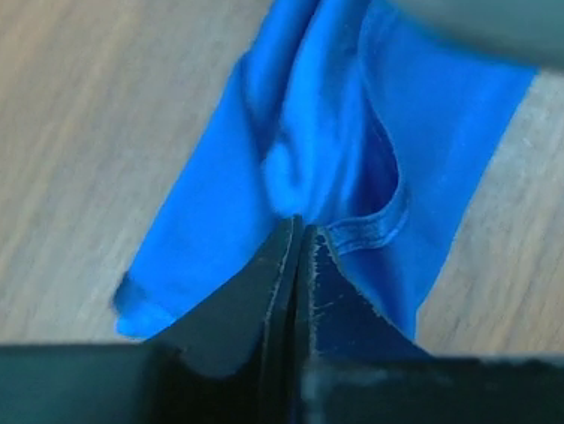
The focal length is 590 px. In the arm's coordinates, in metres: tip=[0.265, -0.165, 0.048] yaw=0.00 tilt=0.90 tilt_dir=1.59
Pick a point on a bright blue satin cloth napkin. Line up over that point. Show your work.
Bright blue satin cloth napkin: at (358, 126)
Spot straight below the gripper: (310, 224)
Offset right in the image ≈ 0.014 m
Offset up in the image ≈ 0.030 m
Image right, in the arm's axes = (cos(yaw), sin(yaw)) = (cos(0.00), sin(0.00)) = (1.000, 0.000)
Image up, in the arm's axes = (-sin(yaw), cos(yaw)) = (0.000, 1.000)
Move = offset right * image right + offset up * image up = 0.014 * (1.000, 0.000) + 0.030 * (0.000, 1.000) = (0.014, 0.030) m
Target = tip + move = (0.265, -0.165) + (0.014, 0.030) = (0.279, -0.135) m
Length of the move = sqrt(0.014^2 + 0.030^2) = 0.033 m
Lined up before the move (within 0.02 m)? 0.033 >= 0.02, so no
